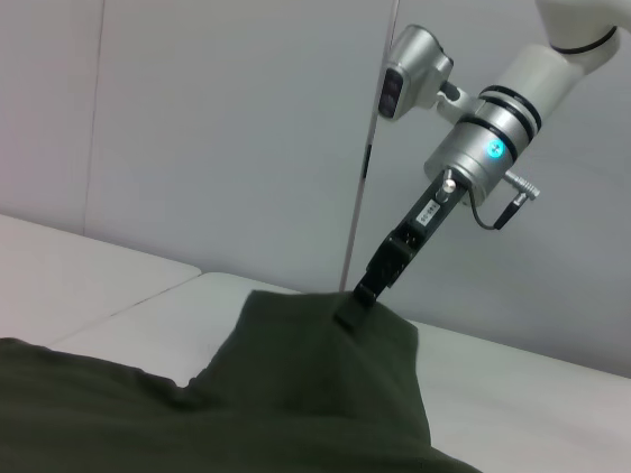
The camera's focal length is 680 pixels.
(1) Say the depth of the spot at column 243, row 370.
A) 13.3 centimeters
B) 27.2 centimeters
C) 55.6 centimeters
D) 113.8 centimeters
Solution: C
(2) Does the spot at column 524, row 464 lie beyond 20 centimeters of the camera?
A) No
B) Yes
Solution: B
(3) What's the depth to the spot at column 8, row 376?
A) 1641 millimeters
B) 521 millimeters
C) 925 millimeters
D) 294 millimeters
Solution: B
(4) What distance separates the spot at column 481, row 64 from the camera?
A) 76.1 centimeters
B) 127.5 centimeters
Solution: A
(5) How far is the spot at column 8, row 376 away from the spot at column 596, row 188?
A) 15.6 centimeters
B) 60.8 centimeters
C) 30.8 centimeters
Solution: B
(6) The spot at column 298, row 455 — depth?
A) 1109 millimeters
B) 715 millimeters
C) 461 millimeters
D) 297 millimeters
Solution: C
